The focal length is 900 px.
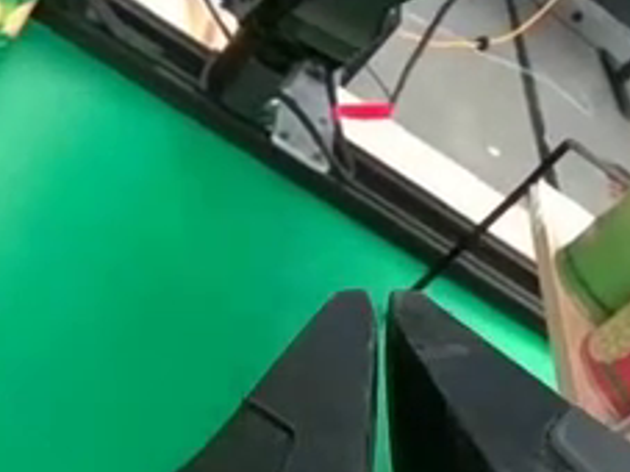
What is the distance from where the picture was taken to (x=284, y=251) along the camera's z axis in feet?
2.03

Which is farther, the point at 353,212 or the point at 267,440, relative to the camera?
the point at 353,212

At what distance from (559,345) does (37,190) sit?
11.70 inches

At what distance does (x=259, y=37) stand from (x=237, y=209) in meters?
0.13

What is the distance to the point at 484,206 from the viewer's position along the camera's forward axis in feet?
2.76

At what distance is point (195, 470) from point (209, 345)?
45.2 cm

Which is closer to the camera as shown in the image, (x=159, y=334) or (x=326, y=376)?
(x=326, y=376)

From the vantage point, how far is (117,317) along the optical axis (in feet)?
1.60

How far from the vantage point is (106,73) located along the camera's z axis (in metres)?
0.63

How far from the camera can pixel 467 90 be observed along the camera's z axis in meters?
3.46

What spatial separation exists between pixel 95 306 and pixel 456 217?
14.43 inches

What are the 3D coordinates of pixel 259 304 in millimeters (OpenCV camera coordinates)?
(-35, 41, 564)

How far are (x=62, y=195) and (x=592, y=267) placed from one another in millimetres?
299

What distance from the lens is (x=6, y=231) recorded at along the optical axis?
1.572 ft

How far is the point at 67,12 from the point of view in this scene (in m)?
0.62

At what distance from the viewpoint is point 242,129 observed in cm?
66.6

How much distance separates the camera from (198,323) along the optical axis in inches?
20.49

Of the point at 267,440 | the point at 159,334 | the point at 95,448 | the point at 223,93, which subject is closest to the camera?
the point at 267,440

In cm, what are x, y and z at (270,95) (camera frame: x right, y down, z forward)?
(-3.3, -10.5, 67.0)

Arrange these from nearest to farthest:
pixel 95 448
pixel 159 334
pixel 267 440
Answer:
pixel 267 440 → pixel 95 448 → pixel 159 334

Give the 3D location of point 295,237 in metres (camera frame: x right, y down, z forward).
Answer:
(-0.014, 0.000, 0.636)

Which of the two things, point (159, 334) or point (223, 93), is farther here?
point (223, 93)

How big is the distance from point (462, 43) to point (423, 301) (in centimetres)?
379.2
